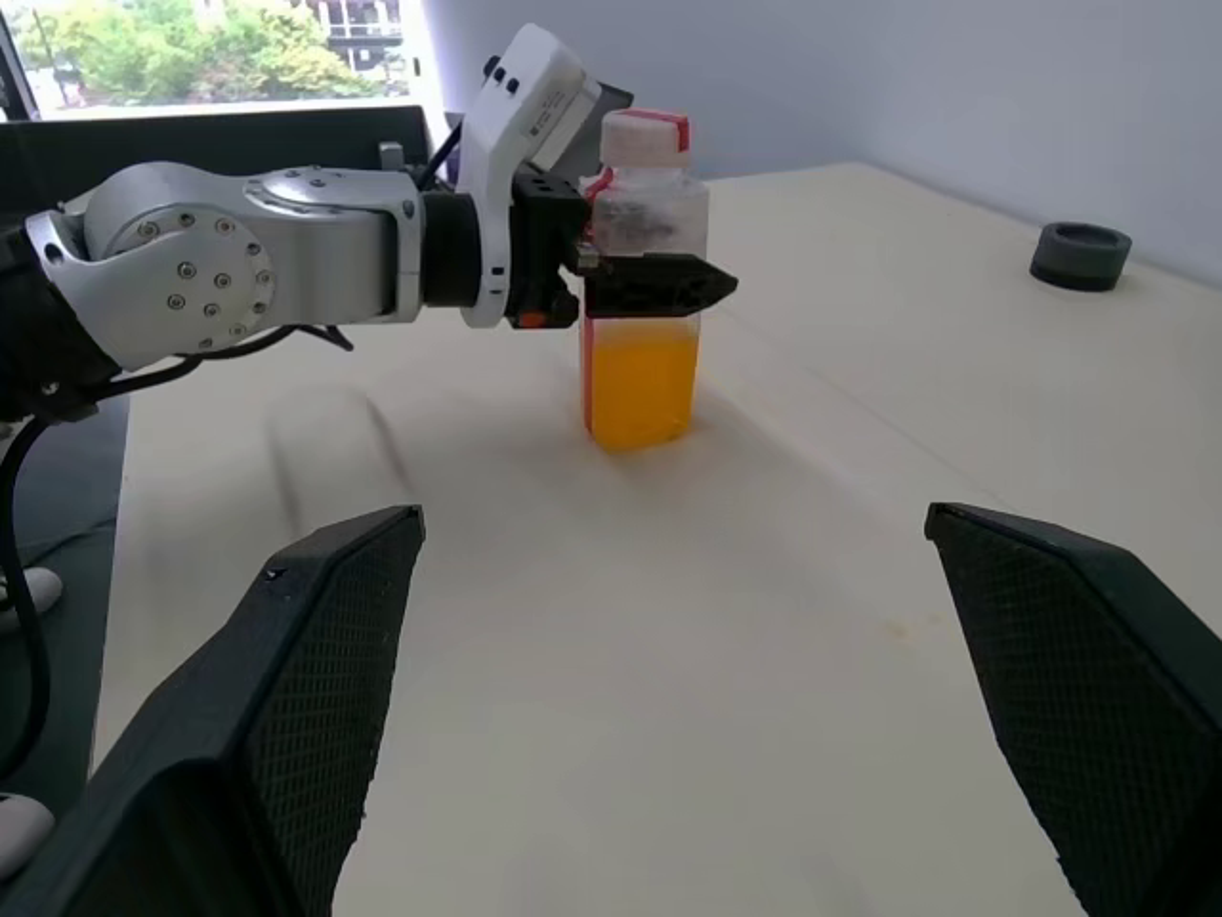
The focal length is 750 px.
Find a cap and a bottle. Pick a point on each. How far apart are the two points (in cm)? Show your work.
Cap: at (642, 138), depth ~ 31.9 cm
Bottle: at (652, 209), depth ~ 32.6 cm
Difference in the image plane ~ 2.8 cm
Depth difference = 32.6 - 31.9 = 0.7 cm
Distance = sqrt(difference in the image plane**2 + depth difference**2) = sqrt(2.8**2 + 0.7**2) = 2.9 cm
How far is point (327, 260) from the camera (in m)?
0.287
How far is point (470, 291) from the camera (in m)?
0.323
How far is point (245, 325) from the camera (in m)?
0.277
